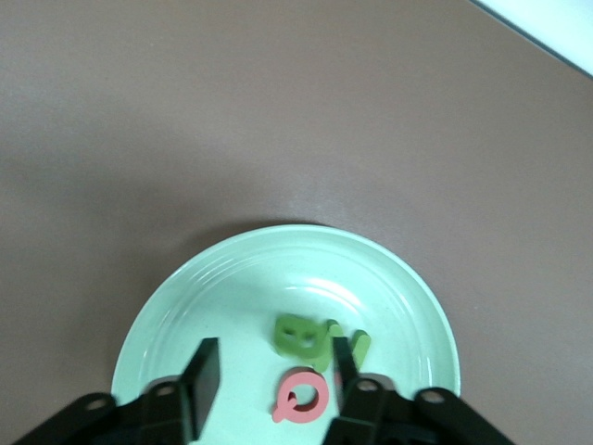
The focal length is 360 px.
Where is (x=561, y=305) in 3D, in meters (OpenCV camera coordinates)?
(0.188, 0.058, 0.254)

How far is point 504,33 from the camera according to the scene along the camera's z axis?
240 millimetres

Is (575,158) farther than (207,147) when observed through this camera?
Yes

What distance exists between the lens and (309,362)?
8.68 inches

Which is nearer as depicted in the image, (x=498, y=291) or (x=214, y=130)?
(x=214, y=130)

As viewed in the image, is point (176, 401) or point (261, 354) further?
point (261, 354)

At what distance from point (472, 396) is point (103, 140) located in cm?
28.8

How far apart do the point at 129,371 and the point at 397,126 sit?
0.214 meters

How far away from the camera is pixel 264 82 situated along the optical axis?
21.6 centimetres

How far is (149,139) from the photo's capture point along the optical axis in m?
0.207

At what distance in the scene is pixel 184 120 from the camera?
0.687ft

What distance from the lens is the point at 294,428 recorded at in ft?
0.722

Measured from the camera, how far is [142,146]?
0.676 feet

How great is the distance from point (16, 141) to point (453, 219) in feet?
0.872

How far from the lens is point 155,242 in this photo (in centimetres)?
20.9

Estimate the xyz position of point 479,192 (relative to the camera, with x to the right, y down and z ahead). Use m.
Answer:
(0.122, -0.021, 0.241)

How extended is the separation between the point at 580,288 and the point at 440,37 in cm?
20.3
